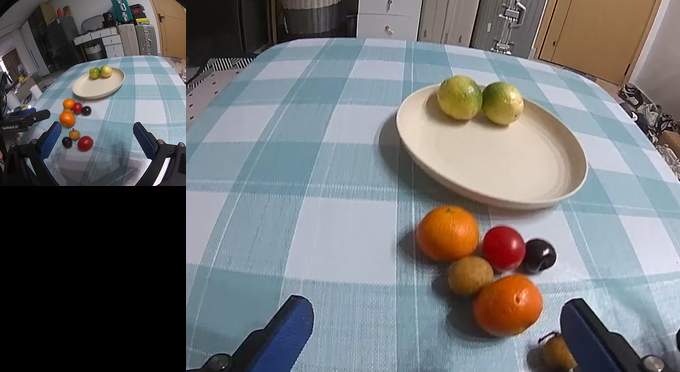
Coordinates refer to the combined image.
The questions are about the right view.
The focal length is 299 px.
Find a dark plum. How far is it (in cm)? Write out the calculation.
Position in the image: (540, 256)
Edge pixels: (535, 274), (544, 239)
Size in the image = √((544 − 535)² + (274 − 239)²) = 36 px
Real size ≈ 2.5 cm
Distance = focal length × real size ÷ size in the image = 299 × 2.5 ÷ 36 = 20.8 cm
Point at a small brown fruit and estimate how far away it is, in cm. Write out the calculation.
Position in the image: (470, 275)
Edge pixels: (449, 286), (491, 265)
Size in the image = √((491 − 449)² + (286 − 265)²) = 47 px
Real size ≈ 2.7 cm
Distance = focal length × real size ÷ size in the image = 299 × 2.7 ÷ 47 = 17.2 cm
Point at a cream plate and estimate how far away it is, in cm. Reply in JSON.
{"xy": [493, 161], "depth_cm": 27.2}
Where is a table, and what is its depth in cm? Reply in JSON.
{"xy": [252, 200], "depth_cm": 20.3}
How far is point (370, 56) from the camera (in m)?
0.407
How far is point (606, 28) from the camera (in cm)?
156.8
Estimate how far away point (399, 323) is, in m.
0.165
